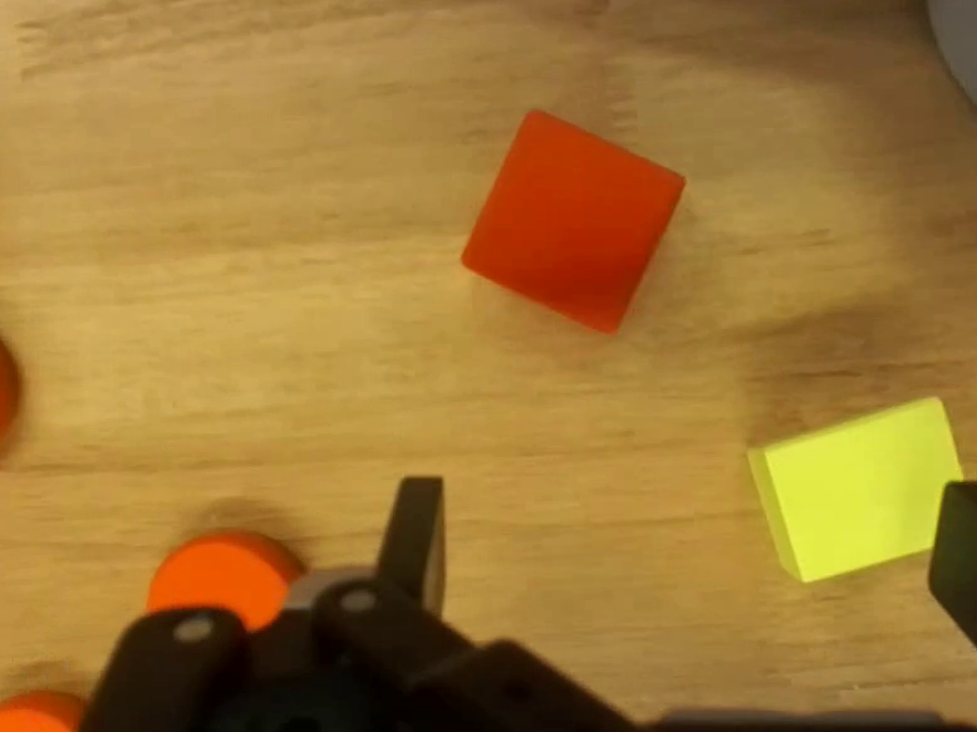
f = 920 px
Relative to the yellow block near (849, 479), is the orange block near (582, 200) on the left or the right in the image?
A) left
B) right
A)
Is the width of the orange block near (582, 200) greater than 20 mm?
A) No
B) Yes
B)
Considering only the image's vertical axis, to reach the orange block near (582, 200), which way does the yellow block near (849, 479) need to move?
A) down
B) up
B)
